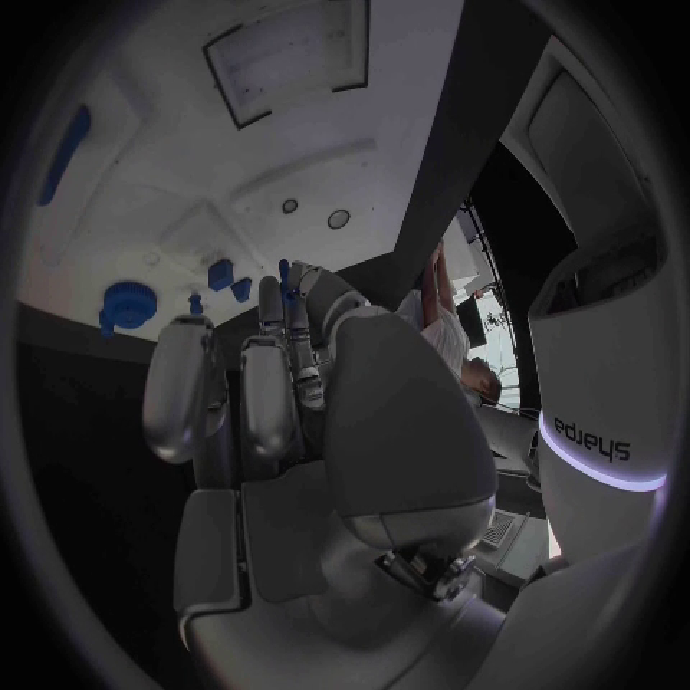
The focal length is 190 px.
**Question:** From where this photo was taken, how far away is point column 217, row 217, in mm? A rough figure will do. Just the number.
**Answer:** 118

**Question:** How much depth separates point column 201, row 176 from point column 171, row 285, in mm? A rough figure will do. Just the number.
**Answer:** 63

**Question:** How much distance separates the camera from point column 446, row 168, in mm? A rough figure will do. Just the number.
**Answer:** 148

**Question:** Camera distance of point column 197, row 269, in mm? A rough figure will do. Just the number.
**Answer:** 151

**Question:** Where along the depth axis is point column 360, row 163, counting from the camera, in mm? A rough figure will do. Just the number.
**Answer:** 121

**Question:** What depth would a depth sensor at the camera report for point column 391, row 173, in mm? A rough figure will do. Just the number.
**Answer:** 141

